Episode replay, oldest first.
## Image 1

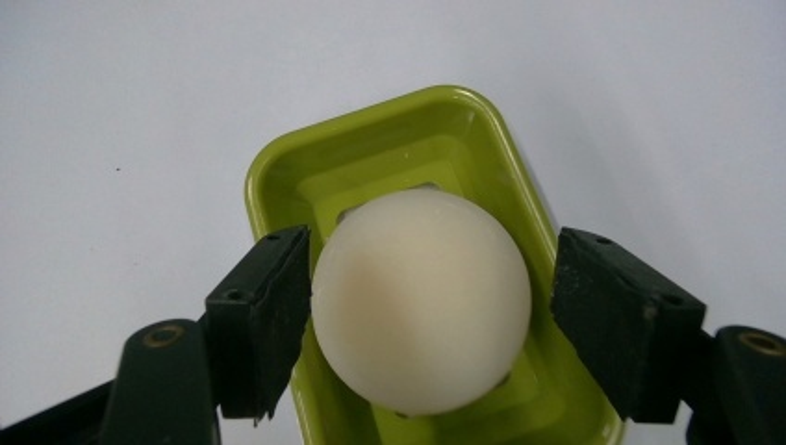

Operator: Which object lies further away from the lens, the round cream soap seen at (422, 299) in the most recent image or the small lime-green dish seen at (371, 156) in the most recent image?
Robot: the small lime-green dish
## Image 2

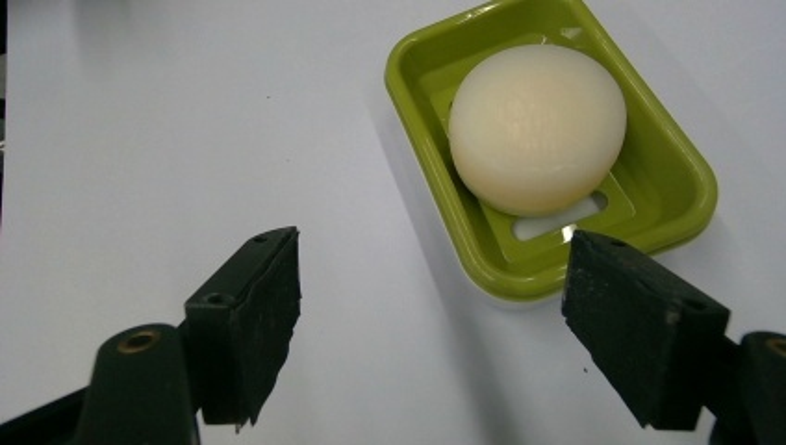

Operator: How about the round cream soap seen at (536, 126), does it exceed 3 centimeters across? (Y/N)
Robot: Y
